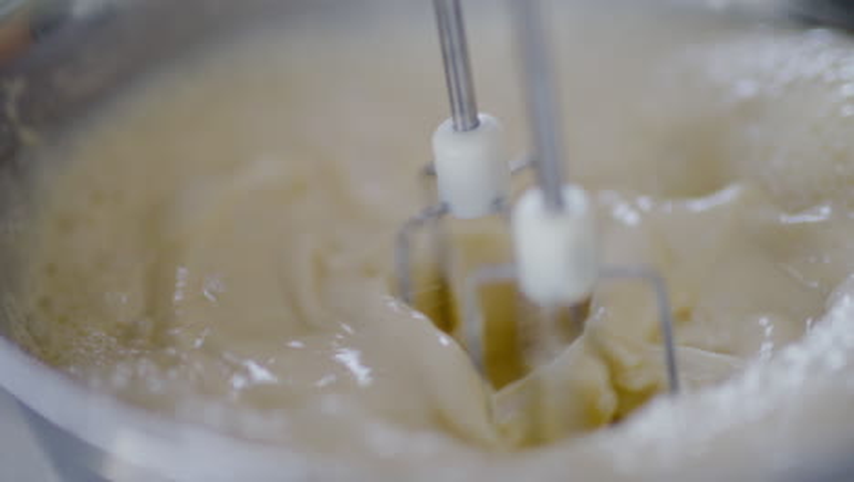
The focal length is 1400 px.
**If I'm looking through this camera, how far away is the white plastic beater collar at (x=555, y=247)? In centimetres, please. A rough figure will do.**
24 centimetres.

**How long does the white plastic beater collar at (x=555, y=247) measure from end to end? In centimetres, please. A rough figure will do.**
2 centimetres.

